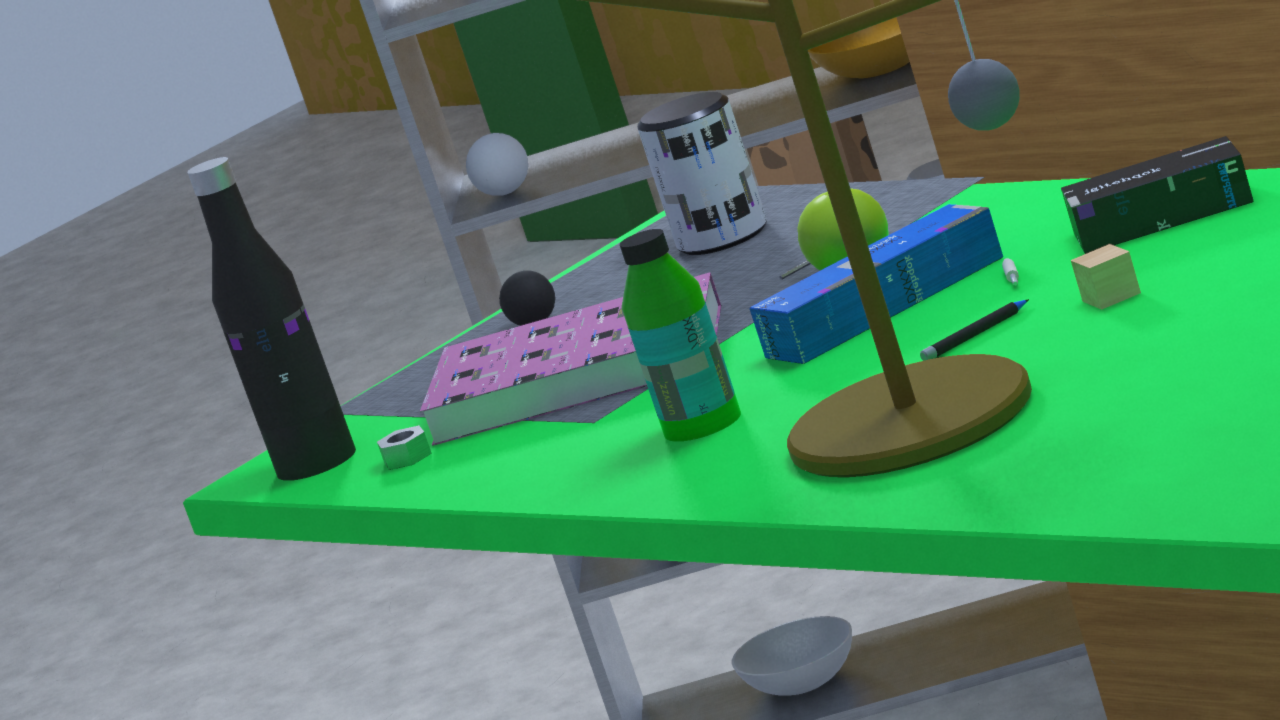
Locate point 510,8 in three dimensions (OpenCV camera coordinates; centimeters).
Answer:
(-22.3, -60.5, 595.0)

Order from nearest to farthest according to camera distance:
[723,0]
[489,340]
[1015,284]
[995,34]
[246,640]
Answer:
[723,0] → [1015,284] → [489,340] → [995,34] → [246,640]

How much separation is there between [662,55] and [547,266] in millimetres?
1040

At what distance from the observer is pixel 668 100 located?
6.889m

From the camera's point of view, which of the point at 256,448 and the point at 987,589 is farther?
the point at 256,448

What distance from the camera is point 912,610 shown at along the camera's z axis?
13.292 ft

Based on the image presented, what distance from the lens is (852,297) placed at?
7.756 ft

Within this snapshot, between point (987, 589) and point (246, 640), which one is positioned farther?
point (246, 640)

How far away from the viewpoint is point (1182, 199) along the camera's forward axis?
7.776 feet

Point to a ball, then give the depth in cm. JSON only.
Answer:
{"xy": [527, 297], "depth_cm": 261.5}

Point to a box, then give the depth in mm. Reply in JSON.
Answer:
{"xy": [901, 273], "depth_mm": 2385}

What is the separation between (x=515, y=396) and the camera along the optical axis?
2.420m

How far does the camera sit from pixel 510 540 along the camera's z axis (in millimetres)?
2259

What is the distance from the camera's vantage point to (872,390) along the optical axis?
220.8 centimetres

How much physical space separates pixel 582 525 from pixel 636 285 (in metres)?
0.165

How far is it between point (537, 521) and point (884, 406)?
240mm

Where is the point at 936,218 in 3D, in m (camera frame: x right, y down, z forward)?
(0.209, -0.100, 2.434)

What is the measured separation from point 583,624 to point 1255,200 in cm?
154.1

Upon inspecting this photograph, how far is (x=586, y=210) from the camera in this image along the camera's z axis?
6.043m
